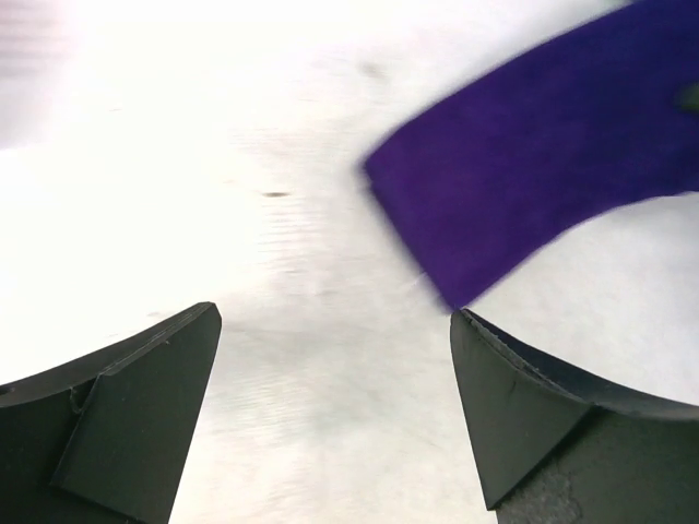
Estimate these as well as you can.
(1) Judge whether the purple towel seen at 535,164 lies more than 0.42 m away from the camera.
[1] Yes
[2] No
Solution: 2
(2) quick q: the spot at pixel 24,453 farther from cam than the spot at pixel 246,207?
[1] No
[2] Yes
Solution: 1
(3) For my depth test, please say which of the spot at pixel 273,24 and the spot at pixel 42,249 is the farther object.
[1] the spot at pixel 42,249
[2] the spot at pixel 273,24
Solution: 2
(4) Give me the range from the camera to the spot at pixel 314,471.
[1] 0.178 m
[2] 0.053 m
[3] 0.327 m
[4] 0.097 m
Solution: 3
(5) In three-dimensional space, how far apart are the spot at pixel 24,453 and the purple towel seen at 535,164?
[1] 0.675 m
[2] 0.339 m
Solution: 2
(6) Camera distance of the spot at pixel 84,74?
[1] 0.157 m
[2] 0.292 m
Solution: 2
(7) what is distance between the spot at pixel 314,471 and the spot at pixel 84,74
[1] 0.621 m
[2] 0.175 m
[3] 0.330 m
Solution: 3
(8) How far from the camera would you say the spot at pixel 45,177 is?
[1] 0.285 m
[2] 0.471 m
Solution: 1
